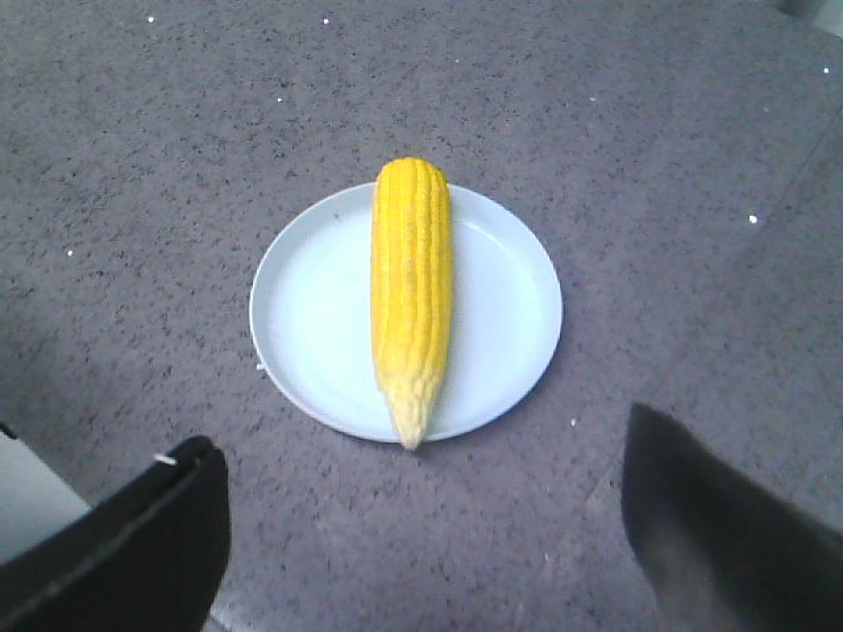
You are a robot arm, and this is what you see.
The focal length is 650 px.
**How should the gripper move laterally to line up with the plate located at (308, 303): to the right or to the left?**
left

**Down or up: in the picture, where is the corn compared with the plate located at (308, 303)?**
up

